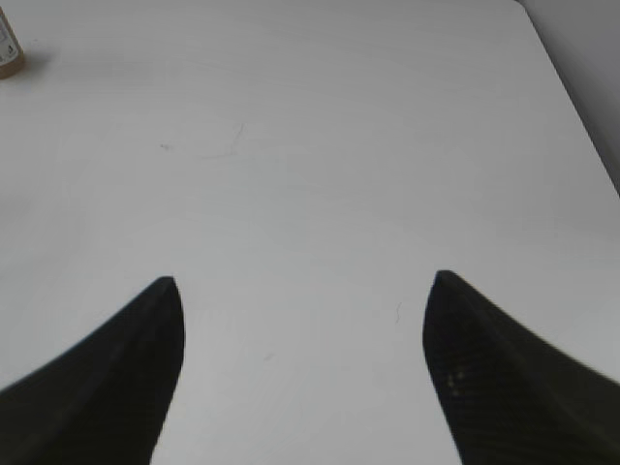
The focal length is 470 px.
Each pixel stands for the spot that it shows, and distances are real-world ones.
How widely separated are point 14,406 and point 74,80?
0.504 metres

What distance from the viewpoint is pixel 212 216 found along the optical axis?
1.300 feet

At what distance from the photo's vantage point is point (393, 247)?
38.1 centimetres

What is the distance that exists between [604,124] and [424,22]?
23.1 cm

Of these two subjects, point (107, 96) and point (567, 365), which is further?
point (107, 96)

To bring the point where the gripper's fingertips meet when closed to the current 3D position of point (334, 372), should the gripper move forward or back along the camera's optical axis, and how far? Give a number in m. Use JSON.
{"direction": "forward", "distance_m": 0.199}

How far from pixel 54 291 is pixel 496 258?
336 millimetres

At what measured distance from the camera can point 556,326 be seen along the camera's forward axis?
0.343 m

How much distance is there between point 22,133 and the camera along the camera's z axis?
17.70 inches

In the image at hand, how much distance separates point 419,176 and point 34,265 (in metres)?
0.323

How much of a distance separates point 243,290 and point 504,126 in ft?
0.984

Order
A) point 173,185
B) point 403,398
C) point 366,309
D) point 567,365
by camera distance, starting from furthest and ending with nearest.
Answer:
point 173,185
point 366,309
point 403,398
point 567,365

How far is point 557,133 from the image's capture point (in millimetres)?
463

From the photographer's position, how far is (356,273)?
14.41 inches

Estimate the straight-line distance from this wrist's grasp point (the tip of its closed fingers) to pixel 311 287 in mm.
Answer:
239

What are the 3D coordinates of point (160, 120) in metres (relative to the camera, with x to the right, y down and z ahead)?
(-0.148, -0.092, 0.464)

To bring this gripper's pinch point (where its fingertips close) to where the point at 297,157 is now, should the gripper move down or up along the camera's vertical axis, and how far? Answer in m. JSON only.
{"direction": "up", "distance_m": 0.079}

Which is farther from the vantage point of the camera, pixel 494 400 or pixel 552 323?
pixel 552 323

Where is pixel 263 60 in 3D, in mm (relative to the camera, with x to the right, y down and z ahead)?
(-53, -170, 524)

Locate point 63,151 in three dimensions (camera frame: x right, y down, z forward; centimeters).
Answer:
(-22.6, -5.8, 43.6)

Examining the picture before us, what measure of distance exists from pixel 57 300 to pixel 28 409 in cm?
32.0

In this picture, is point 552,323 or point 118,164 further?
point 118,164

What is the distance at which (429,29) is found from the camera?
564 mm

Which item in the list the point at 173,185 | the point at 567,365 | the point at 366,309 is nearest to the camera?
the point at 567,365

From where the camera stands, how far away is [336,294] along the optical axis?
1.166 ft

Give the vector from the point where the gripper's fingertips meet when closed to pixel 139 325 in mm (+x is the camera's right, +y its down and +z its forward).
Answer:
(-32, -4, -30)

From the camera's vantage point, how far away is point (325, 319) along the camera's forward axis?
34.3 centimetres
